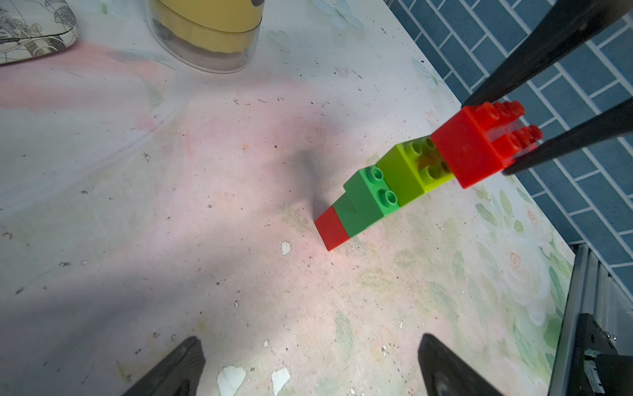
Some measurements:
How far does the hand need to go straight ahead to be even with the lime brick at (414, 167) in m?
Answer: about 0.064 m
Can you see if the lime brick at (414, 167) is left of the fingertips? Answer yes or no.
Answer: no
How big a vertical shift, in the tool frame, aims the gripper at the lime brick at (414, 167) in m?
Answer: up by 0.051 m
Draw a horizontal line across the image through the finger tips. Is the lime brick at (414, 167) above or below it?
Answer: above
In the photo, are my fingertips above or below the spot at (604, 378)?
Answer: above
